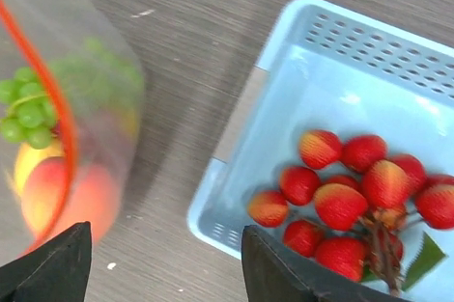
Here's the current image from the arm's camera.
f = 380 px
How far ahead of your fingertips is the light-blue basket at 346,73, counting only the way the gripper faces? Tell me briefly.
23.2 cm from the fingertips.
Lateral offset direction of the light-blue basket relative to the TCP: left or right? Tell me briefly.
right
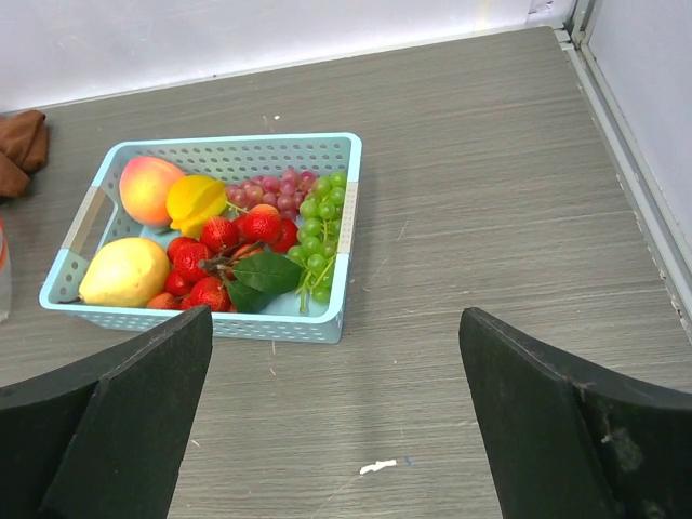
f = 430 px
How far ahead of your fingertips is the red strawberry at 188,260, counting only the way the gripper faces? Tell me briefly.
18.0 cm from the fingertips.
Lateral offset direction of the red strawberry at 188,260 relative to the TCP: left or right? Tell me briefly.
left
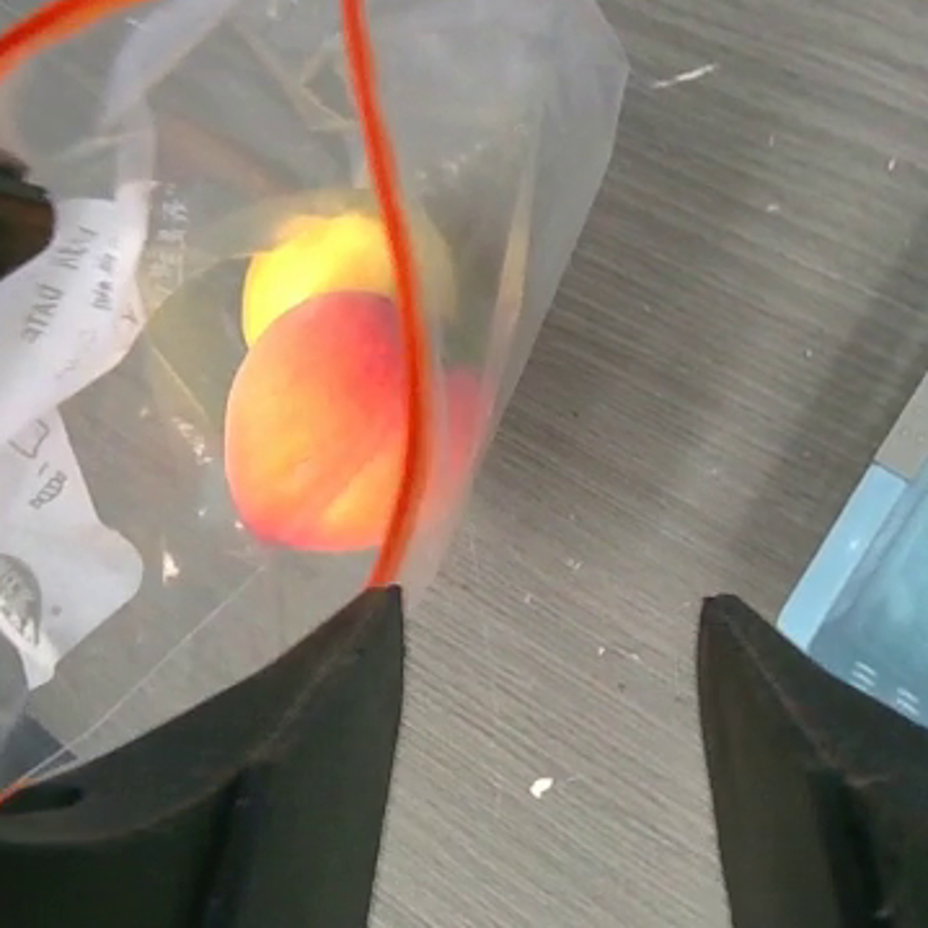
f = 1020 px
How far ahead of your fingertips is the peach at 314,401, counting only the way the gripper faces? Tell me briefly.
12.0 cm from the fingertips.
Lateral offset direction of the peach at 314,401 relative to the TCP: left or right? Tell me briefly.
left
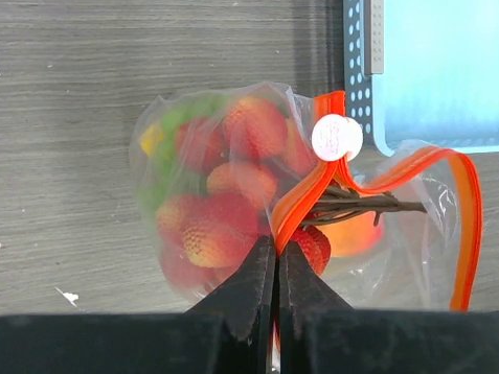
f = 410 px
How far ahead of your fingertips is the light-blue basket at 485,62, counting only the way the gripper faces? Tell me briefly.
31.2 cm from the fingertips.
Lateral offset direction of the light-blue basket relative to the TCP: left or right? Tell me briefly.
right
